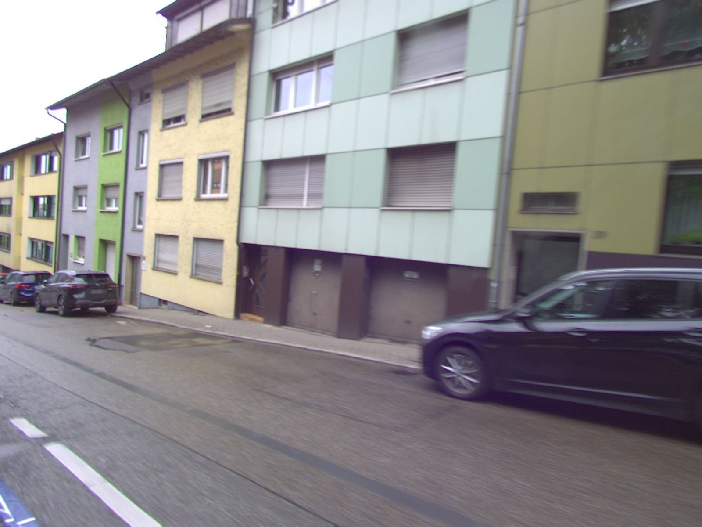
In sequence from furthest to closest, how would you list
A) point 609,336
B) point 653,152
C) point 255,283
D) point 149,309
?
point 149,309 → point 255,283 → point 653,152 → point 609,336

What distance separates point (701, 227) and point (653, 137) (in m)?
1.52

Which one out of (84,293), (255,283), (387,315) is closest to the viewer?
(387,315)

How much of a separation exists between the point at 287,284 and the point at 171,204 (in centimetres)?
720

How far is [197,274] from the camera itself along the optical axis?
51.5ft

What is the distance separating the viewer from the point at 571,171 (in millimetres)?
7554

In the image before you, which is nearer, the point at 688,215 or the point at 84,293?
the point at 688,215

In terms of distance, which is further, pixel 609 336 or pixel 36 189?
pixel 36 189

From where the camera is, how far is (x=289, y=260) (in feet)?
41.0

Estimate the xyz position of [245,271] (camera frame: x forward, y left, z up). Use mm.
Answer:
(13600, 3325, -251)

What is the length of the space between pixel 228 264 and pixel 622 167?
11.0 metres

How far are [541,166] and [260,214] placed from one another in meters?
7.90

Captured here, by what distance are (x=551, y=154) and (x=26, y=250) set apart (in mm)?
34034

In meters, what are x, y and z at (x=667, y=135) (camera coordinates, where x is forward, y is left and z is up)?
(6.74, -4.76, 1.88)

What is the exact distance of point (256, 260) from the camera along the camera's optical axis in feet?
45.0

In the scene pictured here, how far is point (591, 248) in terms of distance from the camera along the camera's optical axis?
24.0ft

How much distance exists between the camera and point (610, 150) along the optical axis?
721 centimetres

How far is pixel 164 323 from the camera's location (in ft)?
43.2

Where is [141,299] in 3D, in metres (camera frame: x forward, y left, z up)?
(18.20, 8.84, -1.47)

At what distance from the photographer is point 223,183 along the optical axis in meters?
16.8

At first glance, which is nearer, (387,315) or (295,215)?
(387,315)

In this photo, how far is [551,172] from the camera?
7773 mm

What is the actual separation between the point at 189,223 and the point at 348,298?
26.2 feet
